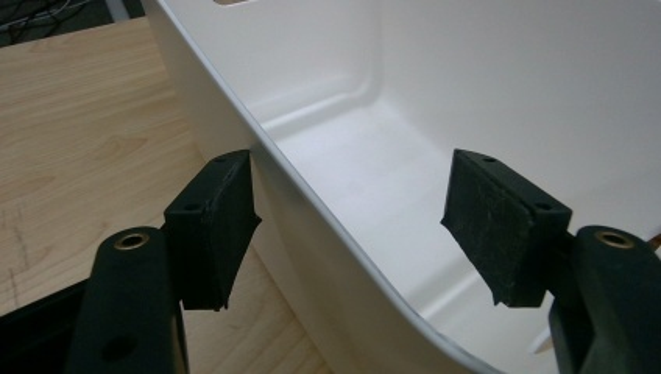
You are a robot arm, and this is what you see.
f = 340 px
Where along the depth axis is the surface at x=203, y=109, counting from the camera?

16.5 cm

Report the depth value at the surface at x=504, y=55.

23.2 cm

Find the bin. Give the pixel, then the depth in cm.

x=505, y=77, 23.5 cm

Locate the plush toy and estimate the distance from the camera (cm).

I can't spot any plush toy.

